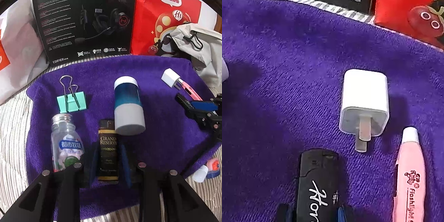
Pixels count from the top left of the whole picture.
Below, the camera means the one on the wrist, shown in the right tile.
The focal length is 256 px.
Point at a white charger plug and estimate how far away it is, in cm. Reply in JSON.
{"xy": [364, 104], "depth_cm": 12.9}
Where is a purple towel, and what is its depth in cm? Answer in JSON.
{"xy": [267, 52], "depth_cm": 18.4}
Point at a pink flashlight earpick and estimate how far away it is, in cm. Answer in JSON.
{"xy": [409, 193], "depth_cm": 12.1}
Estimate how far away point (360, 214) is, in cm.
12.7
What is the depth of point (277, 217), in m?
0.11
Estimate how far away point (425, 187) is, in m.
0.13
